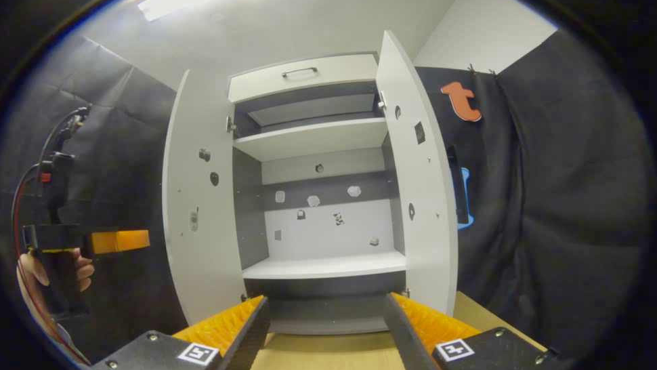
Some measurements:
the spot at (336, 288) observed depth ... 0.79 m.
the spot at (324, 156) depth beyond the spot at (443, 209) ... 0.58 m.
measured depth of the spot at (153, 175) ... 0.74 m.
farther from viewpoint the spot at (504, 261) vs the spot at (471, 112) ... The spot at (471, 112).
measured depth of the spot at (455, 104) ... 0.89 m.
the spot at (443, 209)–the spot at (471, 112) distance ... 0.93 m.
